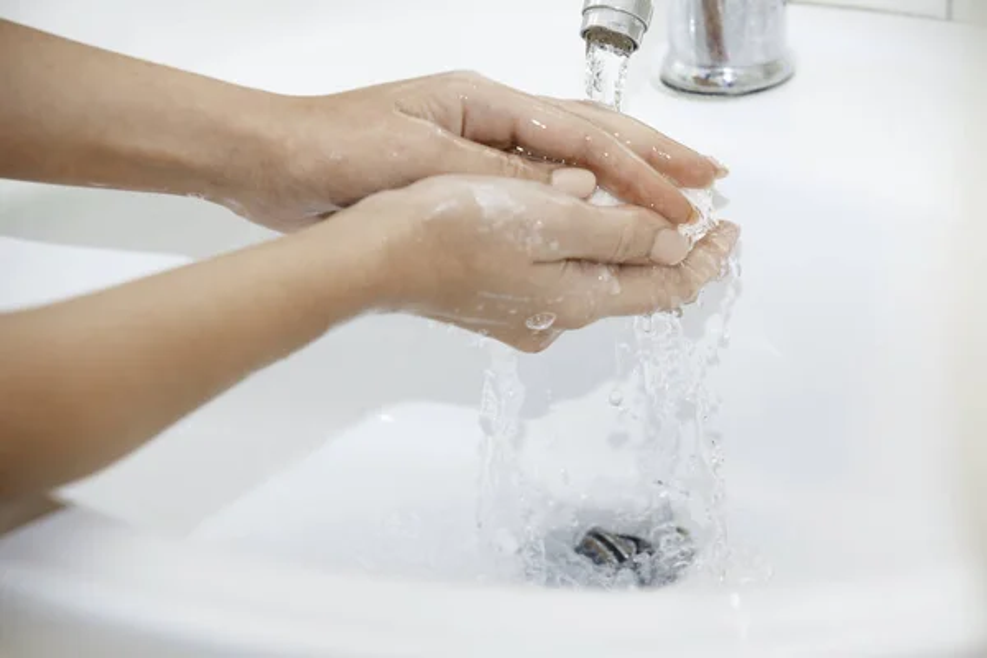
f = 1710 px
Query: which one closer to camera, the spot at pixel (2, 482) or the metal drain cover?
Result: The spot at pixel (2, 482)
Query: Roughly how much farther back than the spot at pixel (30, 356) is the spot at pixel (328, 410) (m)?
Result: 0.326 m
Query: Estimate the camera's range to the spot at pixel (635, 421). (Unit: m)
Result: 0.924 m
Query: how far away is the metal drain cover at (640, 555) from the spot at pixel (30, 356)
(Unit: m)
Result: 0.360 m
